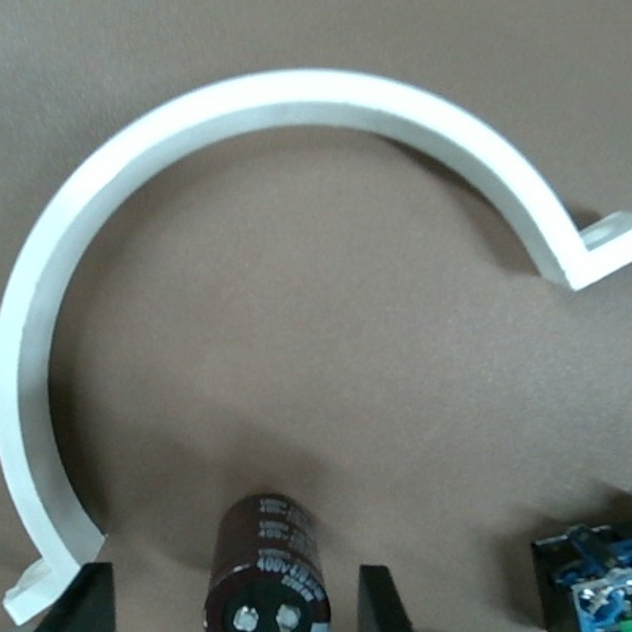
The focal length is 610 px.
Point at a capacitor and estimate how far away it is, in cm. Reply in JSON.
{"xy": [265, 604], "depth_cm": 13.3}
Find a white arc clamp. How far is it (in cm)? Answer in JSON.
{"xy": [234, 107], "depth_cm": 14.0}
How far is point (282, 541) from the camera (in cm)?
14.7
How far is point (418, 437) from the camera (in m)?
0.180
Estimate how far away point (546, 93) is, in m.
0.163
